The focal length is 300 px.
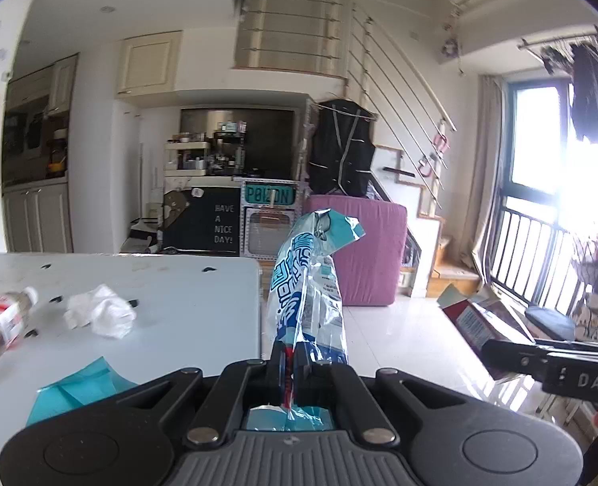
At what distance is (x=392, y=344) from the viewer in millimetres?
1660

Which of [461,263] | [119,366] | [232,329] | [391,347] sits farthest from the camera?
[461,263]

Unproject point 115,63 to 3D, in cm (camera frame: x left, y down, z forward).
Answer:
(131.9, -138.3, 160.0)

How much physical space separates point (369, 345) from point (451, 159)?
2.021 meters

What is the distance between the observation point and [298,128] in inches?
92.86

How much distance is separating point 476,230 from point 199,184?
246.8 cm

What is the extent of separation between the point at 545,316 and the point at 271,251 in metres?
1.861

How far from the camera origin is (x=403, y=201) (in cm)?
214.1

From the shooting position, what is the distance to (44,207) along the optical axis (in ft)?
5.921

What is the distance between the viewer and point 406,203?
84.55 inches

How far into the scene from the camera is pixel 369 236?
6.489 ft

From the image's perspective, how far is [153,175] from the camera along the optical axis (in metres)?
2.306

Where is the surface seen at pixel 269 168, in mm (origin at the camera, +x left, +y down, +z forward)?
(240, -615, 2392)

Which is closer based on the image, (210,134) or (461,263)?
(210,134)

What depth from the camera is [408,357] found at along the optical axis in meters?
1.541

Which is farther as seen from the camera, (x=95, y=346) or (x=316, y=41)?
(x=316, y=41)

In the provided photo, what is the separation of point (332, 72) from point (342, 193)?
894 millimetres

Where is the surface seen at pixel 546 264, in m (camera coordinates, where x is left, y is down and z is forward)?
(-2.053, 0.094, 1.840)

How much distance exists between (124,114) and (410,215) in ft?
7.694

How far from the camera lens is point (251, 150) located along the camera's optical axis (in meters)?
2.343

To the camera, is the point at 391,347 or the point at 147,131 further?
the point at 147,131

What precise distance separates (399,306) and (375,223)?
69.4cm

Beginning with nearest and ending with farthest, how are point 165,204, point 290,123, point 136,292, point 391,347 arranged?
point 136,292 < point 391,347 < point 165,204 < point 290,123
